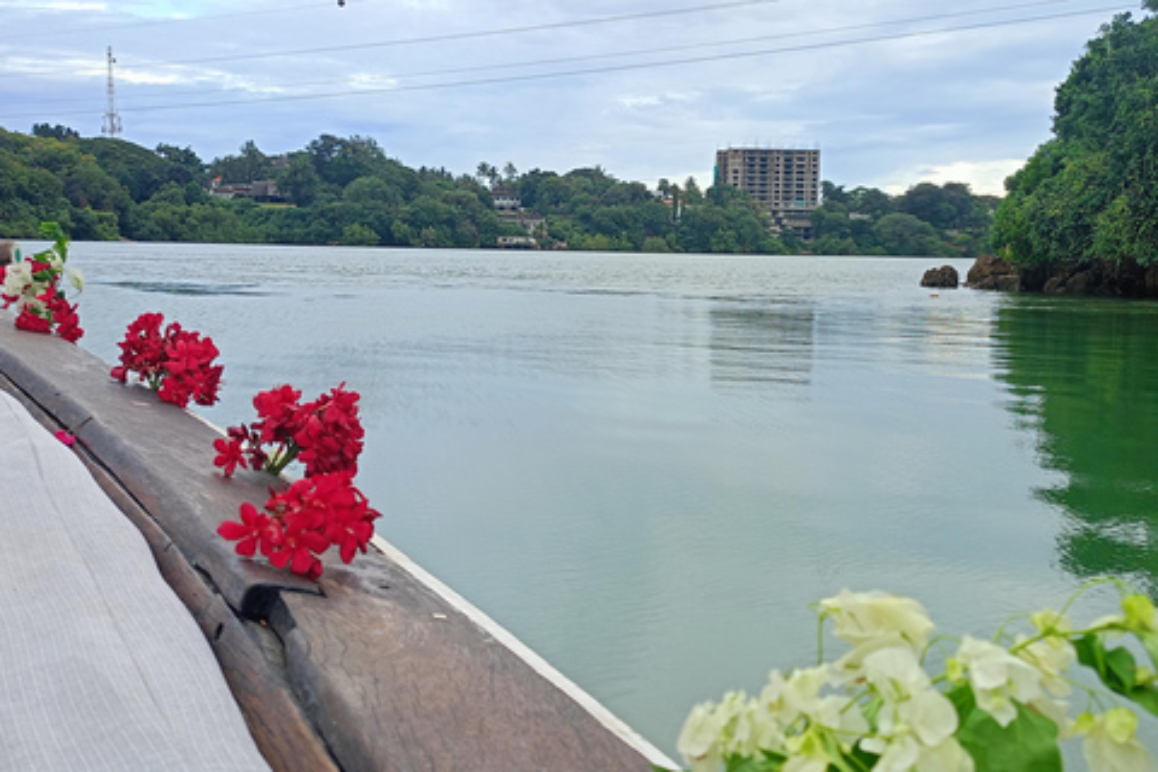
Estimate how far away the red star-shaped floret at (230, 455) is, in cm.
239.5
